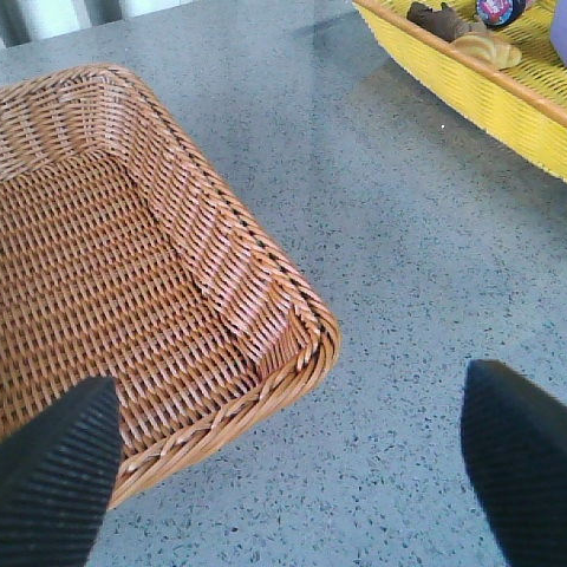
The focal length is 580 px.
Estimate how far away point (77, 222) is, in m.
0.411
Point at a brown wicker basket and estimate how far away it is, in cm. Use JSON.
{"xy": [93, 251], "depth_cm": 39.3}
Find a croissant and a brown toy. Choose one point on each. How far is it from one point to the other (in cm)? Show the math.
Croissant: pixel (484, 46), depth ≈ 50.8 cm
Brown toy: pixel (442, 23), depth ≈ 53.7 cm
Offset in the image plane ≈ 4.4 cm
Depth offset = 53.7 - 50.8 = 2.9 cm
Distance = √(offset in the image plane² + depth offset²) = √(4.4² + 2.9²) = 5.3 cm
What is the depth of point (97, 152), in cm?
46.3
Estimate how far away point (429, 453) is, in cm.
30.7
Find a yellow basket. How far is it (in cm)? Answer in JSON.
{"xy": [536, 105], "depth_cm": 40.3}
